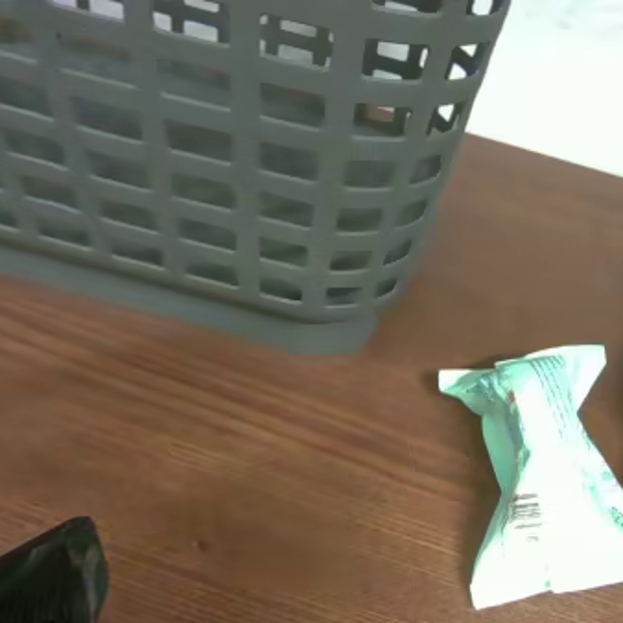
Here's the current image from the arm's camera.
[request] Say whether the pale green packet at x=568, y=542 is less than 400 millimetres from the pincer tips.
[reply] Yes.
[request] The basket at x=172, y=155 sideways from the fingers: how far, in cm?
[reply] Probably 9.4 centimetres left.
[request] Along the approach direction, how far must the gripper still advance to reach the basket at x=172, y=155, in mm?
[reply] 177 millimetres more.
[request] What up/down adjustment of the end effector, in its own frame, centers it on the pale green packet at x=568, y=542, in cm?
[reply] Move 10.2 centimetres down.
